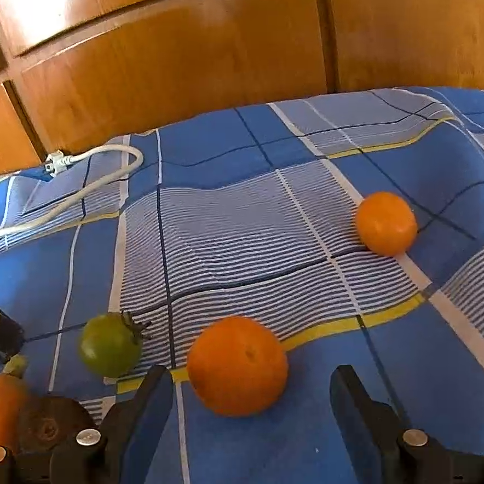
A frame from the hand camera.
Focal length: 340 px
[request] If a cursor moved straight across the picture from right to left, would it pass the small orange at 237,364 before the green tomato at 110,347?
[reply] yes
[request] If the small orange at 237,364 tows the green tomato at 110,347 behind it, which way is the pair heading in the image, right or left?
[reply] right
